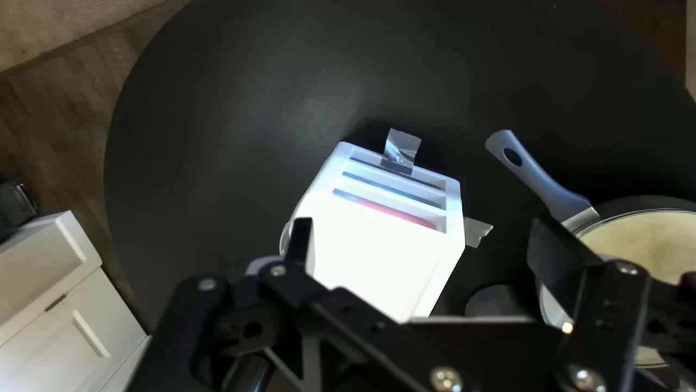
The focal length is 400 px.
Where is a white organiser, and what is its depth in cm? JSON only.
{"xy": [385, 214], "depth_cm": 45.2}
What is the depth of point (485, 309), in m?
0.649
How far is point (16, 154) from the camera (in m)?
1.667
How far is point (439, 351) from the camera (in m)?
0.078
